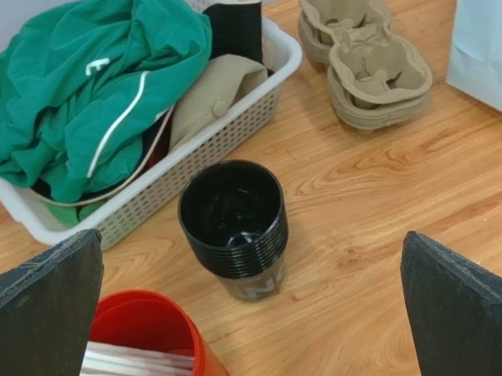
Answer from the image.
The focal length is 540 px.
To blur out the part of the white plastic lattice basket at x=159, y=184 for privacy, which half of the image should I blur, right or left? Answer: left
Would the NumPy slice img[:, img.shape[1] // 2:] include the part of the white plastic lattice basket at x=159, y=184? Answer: no
